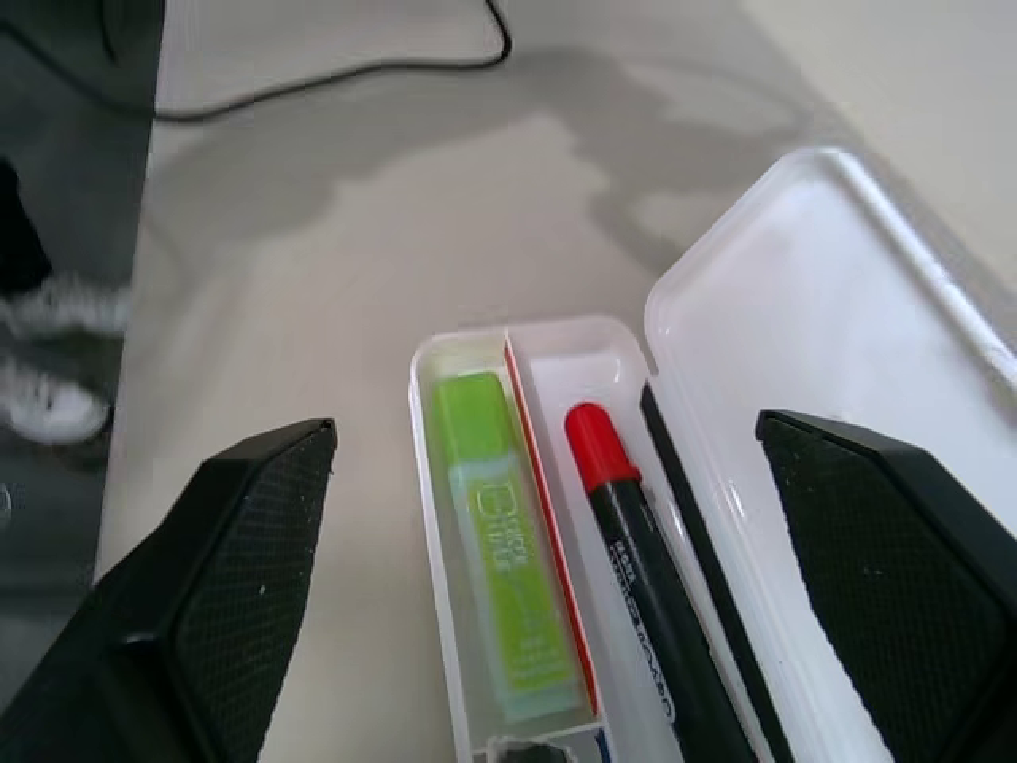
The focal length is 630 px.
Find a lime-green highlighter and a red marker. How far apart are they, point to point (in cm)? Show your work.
Lime-green highlighter: pixel (525, 631), depth ~ 17.9 cm
Red marker: pixel (693, 698), depth ~ 17.1 cm
Offset in the image plane ~ 4.8 cm
Depth offset = 17.9 - 17.1 = 0.8 cm
Straight-line distance = sqrt(offset in the image plane**2 + depth offset**2) = sqrt(4.8**2 + 0.8**2) = 4.9 cm
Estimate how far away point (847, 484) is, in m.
0.079
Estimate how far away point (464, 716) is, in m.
0.177
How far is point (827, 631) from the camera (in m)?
0.083
